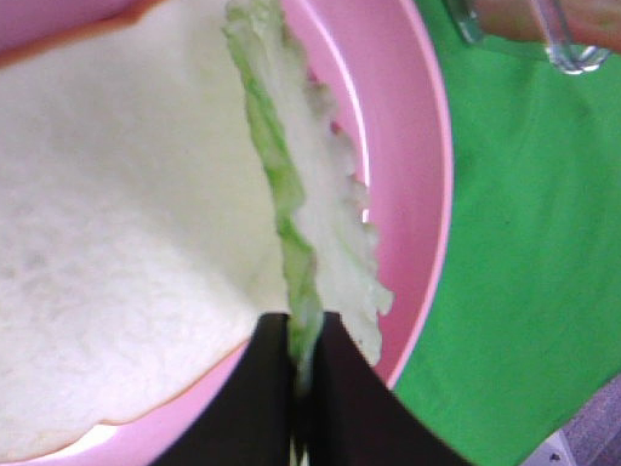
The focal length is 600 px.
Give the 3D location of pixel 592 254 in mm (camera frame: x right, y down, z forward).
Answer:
(136, 10, 297)

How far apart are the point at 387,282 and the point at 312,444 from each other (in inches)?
4.31

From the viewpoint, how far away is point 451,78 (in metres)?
0.222

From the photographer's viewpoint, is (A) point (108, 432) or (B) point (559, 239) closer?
(A) point (108, 432)

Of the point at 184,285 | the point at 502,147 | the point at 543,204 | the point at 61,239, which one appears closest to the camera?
the point at 61,239

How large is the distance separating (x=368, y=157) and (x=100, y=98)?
0.300 feet

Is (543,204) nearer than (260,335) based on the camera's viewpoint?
No

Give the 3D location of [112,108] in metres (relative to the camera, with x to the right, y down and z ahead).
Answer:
(-0.047, -0.030, 0.140)

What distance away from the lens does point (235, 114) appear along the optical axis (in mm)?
156

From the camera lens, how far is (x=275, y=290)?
179mm

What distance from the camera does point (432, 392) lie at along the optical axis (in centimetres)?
26.5

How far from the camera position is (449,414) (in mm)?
275

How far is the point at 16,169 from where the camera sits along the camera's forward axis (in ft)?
0.438

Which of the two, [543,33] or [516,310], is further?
[516,310]

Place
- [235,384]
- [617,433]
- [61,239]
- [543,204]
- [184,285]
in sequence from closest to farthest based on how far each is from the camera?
[235,384], [61,239], [184,285], [543,204], [617,433]

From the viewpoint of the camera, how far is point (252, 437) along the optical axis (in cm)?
7.6

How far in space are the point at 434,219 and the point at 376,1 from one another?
0.234 ft

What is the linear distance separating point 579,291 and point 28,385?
250mm

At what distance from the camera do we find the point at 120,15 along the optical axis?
14.7cm

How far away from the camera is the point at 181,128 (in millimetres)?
150

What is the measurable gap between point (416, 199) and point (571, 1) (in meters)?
0.073

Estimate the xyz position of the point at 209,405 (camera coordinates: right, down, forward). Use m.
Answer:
(-0.014, 0.024, 0.085)

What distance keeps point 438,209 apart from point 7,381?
13.3cm
